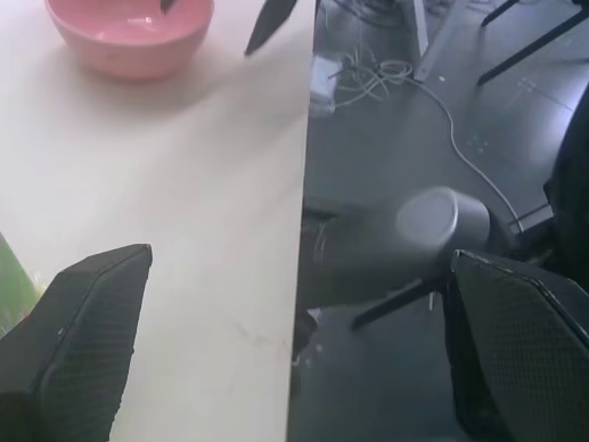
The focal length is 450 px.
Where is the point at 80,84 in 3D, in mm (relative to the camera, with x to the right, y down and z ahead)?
(-167, -106, 343)

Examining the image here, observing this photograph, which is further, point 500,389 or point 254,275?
point 254,275

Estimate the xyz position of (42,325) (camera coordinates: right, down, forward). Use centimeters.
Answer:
(-3.6, 1.5, 6.2)

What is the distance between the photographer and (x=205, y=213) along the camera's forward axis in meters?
0.297

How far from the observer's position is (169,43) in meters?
0.328

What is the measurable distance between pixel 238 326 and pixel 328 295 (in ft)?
0.922

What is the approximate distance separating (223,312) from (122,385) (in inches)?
7.03

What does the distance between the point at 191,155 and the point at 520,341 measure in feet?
0.916

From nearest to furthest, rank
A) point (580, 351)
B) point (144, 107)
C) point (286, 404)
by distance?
point (580, 351) → point (286, 404) → point (144, 107)

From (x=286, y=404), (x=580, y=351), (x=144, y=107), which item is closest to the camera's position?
(x=580, y=351)

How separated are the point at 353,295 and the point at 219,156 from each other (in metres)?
0.252

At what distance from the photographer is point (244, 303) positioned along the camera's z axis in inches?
10.35

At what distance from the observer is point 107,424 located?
7.3cm

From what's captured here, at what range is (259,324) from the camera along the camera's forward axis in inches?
10.13

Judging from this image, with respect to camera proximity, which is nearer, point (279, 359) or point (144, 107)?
point (279, 359)

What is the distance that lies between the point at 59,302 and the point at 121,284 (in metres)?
0.014

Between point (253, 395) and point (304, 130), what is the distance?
0.206m

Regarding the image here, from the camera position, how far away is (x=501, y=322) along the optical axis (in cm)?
8.4

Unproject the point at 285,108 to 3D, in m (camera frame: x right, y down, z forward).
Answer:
(-0.008, -0.091, 0.366)

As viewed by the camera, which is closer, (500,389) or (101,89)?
(500,389)

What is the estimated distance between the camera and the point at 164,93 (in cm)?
35.3

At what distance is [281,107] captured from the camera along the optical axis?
0.366m

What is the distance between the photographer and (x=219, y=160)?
1.067ft
